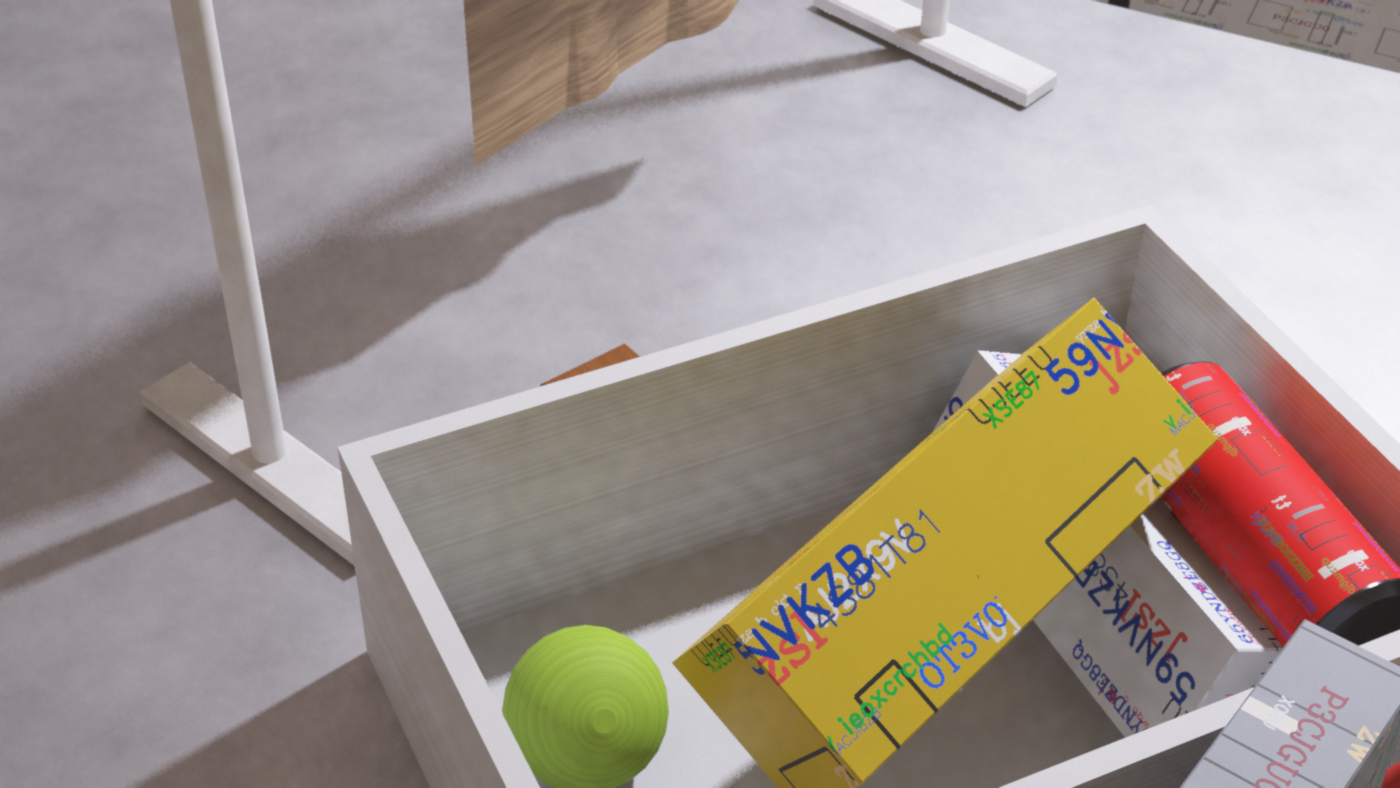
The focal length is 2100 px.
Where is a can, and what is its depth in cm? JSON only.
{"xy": [1277, 522], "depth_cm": 80.1}
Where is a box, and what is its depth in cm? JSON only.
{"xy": [946, 557], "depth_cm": 75.0}
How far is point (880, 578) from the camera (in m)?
0.740
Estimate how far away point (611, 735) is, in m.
0.803
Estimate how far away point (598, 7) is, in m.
1.019
